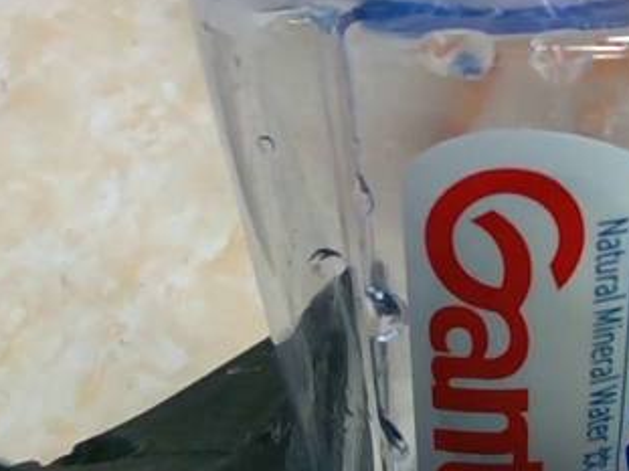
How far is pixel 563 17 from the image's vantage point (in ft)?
0.19

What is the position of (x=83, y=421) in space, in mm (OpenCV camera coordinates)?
(-92, 76, 393)

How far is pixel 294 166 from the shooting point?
7.0cm

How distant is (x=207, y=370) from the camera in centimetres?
40.8

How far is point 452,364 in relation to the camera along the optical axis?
6.9 centimetres

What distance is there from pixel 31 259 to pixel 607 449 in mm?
378

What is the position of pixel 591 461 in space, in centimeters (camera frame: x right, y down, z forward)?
(2.3, 1.9, 7.2)

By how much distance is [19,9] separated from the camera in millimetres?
483

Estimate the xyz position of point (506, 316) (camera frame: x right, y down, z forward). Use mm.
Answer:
(15, 6, 66)

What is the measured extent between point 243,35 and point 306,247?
18 millimetres

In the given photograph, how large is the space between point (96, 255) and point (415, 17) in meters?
0.38

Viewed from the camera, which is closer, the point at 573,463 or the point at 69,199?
the point at 573,463

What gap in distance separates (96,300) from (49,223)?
0.145ft

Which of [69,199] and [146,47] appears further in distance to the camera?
[146,47]

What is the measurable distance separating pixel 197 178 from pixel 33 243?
78mm

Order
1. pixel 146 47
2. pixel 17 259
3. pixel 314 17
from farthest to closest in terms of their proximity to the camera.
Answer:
pixel 146 47 > pixel 17 259 > pixel 314 17

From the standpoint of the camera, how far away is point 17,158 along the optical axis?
444mm

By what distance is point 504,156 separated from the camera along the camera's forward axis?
0.06m

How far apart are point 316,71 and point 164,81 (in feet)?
1.38

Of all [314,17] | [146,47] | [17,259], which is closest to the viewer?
[314,17]

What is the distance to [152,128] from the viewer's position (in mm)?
460

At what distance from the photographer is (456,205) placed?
6.2cm

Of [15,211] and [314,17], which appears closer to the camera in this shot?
[314,17]
